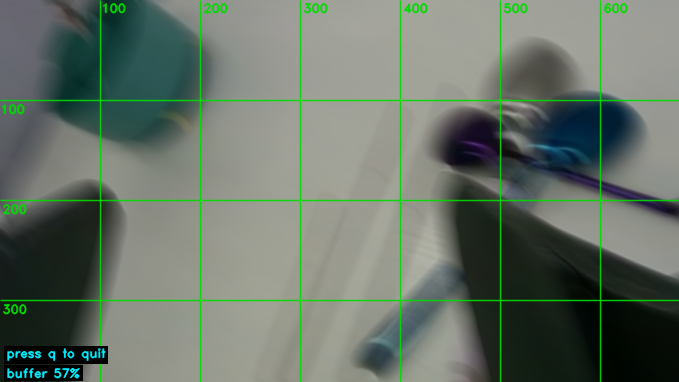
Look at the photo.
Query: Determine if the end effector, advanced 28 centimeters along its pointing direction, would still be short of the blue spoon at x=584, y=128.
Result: No.
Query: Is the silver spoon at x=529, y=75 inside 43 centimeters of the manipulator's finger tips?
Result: Yes.
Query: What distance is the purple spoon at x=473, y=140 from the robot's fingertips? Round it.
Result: 23 centimeters.
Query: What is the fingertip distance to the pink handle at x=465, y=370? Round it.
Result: 22 centimeters.
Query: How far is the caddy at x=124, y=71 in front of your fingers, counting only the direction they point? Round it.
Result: 30 centimeters.
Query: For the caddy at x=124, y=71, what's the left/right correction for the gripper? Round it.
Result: 15 centimeters left.
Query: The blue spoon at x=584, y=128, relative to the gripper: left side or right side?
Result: Right.
